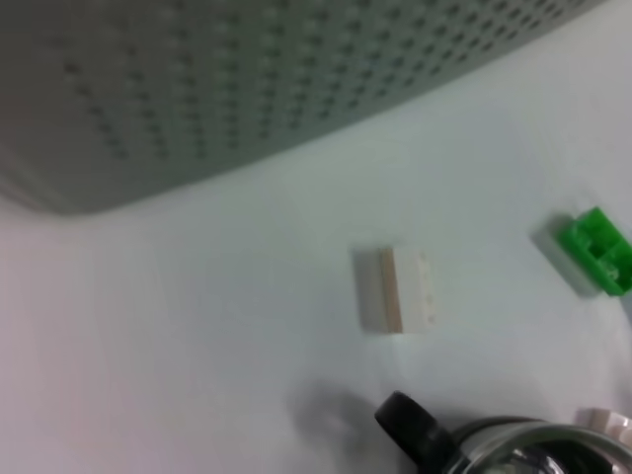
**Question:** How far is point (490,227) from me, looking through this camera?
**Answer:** approx. 9.4 in

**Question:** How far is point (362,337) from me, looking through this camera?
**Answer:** approx. 8.8 in

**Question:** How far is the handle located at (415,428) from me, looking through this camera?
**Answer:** approx. 7.3 in

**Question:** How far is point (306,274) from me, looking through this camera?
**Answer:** approx. 8.9 in

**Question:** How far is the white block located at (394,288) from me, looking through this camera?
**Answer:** approx. 8.7 in

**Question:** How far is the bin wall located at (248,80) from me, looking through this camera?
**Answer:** approx. 5.8 in

